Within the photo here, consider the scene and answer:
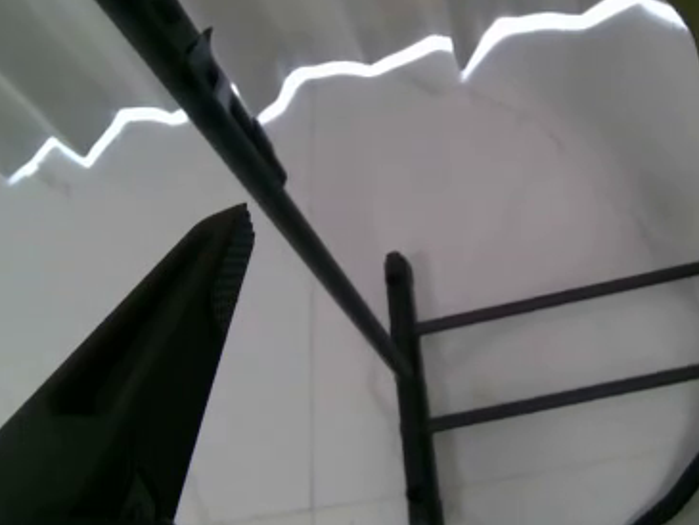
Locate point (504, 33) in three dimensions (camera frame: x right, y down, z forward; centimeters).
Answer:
(29.7, -43.9, 115.0)

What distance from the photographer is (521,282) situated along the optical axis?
2.951 ft

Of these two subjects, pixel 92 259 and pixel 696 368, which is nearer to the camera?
pixel 696 368

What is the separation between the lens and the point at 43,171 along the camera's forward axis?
53.45 inches

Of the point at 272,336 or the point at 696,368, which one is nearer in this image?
the point at 696,368

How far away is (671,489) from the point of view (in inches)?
27.58

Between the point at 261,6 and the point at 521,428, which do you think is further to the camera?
the point at 261,6

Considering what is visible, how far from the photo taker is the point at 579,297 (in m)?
0.85

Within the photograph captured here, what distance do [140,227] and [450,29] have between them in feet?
2.21

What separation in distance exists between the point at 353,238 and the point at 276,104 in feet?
1.22

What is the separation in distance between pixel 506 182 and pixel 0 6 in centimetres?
89.3

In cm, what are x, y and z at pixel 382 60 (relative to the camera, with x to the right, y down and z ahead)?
(6.6, -39.6, 121.2)

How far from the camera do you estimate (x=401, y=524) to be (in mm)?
792

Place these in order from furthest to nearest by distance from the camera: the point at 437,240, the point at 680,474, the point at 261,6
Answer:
the point at 261,6
the point at 437,240
the point at 680,474

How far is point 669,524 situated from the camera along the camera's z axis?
687 millimetres

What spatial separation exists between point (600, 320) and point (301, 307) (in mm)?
454

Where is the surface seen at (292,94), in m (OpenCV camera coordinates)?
(-0.110, -0.333, 1.253)

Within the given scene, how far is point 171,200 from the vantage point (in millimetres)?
1216

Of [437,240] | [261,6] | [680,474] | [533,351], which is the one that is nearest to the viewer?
[680,474]

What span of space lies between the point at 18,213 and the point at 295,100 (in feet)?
1.93

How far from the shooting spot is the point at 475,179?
1.02 meters

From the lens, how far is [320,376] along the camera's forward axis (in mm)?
933

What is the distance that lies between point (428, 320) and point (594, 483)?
31.5 cm
